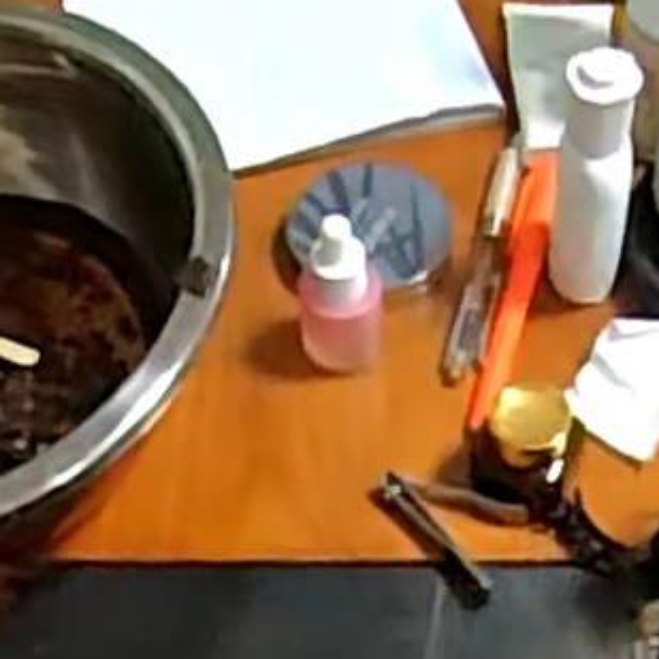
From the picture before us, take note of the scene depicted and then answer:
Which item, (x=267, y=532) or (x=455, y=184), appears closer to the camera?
(x=267, y=532)

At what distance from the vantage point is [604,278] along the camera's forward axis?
0.639 m

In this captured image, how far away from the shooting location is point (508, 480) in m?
0.603

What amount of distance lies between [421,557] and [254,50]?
11.95 inches

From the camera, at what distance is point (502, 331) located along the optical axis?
0.650 m

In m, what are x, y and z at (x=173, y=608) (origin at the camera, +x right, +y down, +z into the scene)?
(-0.058, 0.105, 0.597)

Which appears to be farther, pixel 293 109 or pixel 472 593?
pixel 293 109

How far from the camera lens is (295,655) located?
586 millimetres

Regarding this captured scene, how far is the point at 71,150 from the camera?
0.682 metres

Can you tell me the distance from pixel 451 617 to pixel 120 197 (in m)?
0.242

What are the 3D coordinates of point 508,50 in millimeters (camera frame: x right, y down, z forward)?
(91, -142, 772)

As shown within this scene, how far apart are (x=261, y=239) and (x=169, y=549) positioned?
0.150 m

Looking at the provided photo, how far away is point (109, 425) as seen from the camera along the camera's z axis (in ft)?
1.744

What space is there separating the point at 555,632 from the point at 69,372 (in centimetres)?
22.7

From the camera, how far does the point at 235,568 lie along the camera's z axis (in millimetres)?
603

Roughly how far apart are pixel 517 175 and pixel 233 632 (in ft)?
0.790

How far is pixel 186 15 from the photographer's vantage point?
0.787 m

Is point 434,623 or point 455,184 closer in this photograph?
point 434,623

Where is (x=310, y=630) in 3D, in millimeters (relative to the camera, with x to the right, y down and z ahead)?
(-7, 113, 591)

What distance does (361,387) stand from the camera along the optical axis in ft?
2.120

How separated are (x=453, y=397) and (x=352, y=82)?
0.189 meters
